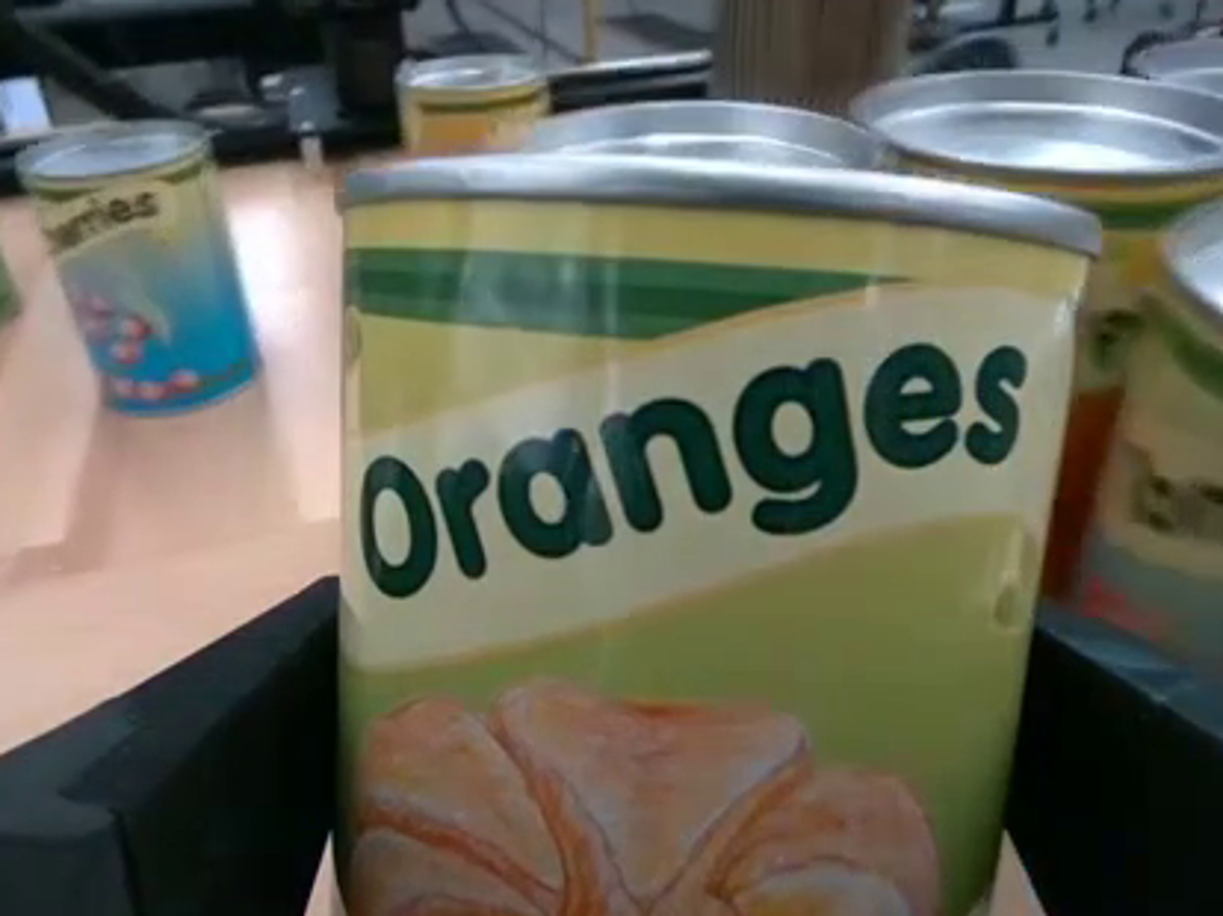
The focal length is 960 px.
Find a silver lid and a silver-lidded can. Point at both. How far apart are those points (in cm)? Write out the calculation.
Silver lid: pixel (1050, 125), depth ~ 18.4 cm
Silver-lidded can: pixel (474, 98), depth ~ 40.4 cm
Gap in the image plane ~ 15.9 cm
Depth gap = 40.4 - 18.4 = 22.0 cm
Distance = sqrt(gap in the image plane**2 + depth gap**2) = sqrt(15.9**2 + 22.0**2) = 27.1 cm
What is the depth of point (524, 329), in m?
0.068
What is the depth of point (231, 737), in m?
0.072
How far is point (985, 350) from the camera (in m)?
0.069
